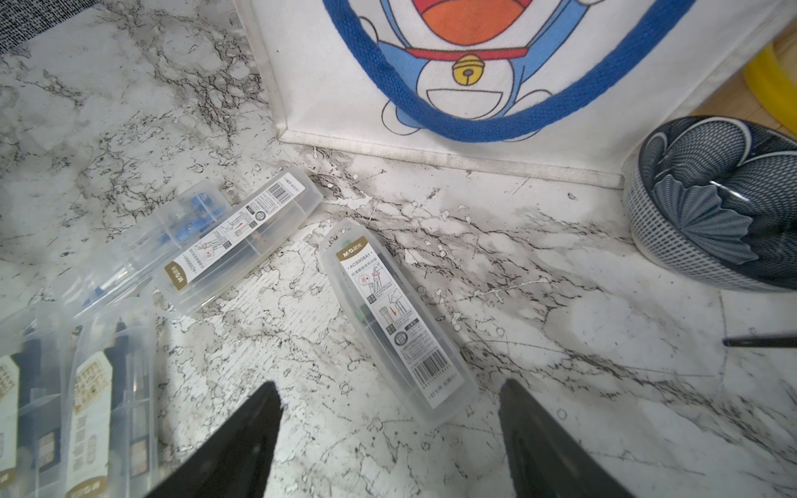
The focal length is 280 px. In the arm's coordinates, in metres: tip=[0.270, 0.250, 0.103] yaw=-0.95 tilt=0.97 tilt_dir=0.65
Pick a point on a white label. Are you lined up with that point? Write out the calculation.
White label: at (424, 358)
Going straight down, the gripper lands at: (394, 404)
Offset right in the picture: about 0.018 m
Offset up in the picture: about 0.023 m
Picture right, in the arm's axes = (cos(yaw), sin(yaw)) = (cos(-0.95), sin(-0.95)) = (0.582, -0.813)
Picture up, in the arm's axes = (-sin(yaw), cos(yaw)) = (0.813, 0.582)
Move = offset right * picture right + offset up * picture up = 0.018 * (0.582, -0.813) + 0.023 * (0.813, 0.582) = (0.029, -0.001) m
New position = tip + move = (0.270, 0.250) + (0.029, -0.001) = (0.299, 0.249) m
Distance to move = sqrt(0.029^2 + (-0.001)^2) = 0.029 m
Lined up (within 0.02 m)? 0.029 >= 0.02, so no
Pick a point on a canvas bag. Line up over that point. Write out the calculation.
Canvas bag: at (516, 87)
Going straight down, the gripper lands at: (394, 404)
Offset right in the picture: about 0.080 m
Offset up in the picture: about 0.169 m
Picture right, in the arm's axes = (cos(yaw), sin(yaw)) = (cos(-0.95), sin(-0.95)) = (0.582, -0.813)
Picture up, in the arm's axes = (-sin(yaw), cos(yaw)) = (0.813, 0.582)
Move = offset right * picture right + offset up * picture up = 0.080 * (0.582, -0.813) + 0.169 * (0.813, 0.582) = (0.184, 0.033) m
New position = tip + move = (0.270, 0.250) + (0.184, 0.033) = (0.454, 0.283) m
Distance to move = sqrt(0.184^2 + 0.033^2) = 0.187 m
Lined up before moving (within 0.02 m)? 0.187 >= 0.02, so no
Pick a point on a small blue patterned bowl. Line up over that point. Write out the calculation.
Small blue patterned bowl: at (712, 184)
Going straight down, the gripper lands at: (394, 404)
Offset right in the picture: about 0.232 m
Offset up in the picture: about 0.134 m
Picture right, in the arm's axes = (cos(yaw), sin(yaw)) = (cos(-0.95), sin(-0.95)) = (0.582, -0.813)
Picture up, in the arm's axes = (-sin(yaw), cos(yaw)) = (0.813, 0.582)
Move = offset right * picture right + offset up * picture up = 0.232 * (0.582, -0.813) + 0.134 * (0.813, 0.582) = (0.244, -0.111) m
New position = tip + move = (0.270, 0.250) + (0.244, -0.111) = (0.514, 0.139) m
Distance to move = sqrt(0.244^2 + (-0.111)^2) = 0.268 m
Lined up before moving (within 0.02 m)? 0.268 >= 0.02, so no
